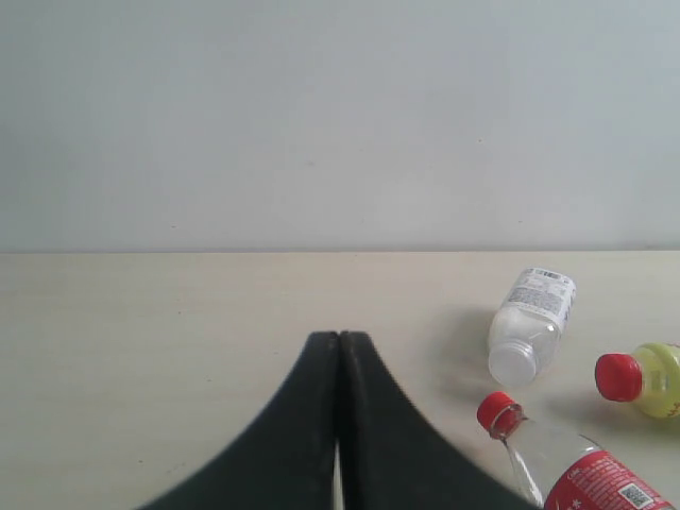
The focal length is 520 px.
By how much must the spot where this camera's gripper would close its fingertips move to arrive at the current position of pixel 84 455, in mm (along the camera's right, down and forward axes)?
(-180, 126, 252)

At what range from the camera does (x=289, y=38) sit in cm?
60.6

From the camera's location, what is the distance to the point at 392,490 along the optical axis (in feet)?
0.202

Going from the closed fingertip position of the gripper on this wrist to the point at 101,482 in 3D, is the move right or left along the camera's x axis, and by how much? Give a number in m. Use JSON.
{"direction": "left", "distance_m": 0.159}

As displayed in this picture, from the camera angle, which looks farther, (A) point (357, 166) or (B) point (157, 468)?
(A) point (357, 166)

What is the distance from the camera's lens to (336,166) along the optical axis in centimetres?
68.3

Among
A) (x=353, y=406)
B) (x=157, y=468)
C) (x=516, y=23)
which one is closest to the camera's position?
(x=353, y=406)

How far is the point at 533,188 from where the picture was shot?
0.752 metres

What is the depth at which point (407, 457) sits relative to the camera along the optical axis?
7.0 cm

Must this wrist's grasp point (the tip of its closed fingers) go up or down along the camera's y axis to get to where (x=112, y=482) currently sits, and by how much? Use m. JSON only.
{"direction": "down", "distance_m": 0.136}

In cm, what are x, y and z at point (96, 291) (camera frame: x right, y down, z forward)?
(-26.5, 6.6, 57.7)

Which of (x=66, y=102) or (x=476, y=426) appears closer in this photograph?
(x=476, y=426)

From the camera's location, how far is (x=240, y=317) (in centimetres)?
55.2

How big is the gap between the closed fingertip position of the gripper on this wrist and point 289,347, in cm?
39.9

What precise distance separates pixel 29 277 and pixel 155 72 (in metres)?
0.271

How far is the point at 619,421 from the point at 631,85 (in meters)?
0.468

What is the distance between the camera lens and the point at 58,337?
497mm

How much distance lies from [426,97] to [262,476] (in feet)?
2.113

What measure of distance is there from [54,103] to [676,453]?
693mm

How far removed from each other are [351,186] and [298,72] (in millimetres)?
163

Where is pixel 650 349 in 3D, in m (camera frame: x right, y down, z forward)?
(0.262, 0.099, 0.443)

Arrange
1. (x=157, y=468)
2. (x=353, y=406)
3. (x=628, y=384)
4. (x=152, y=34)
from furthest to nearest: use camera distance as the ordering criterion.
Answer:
(x=152, y=34) > (x=628, y=384) > (x=157, y=468) > (x=353, y=406)

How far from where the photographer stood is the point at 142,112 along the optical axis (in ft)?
2.015

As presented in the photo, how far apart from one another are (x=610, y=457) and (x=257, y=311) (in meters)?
0.357

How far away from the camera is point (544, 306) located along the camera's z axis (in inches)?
19.37

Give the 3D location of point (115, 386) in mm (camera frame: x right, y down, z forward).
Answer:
(-185, 129, 439)

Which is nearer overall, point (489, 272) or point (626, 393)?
point (626, 393)
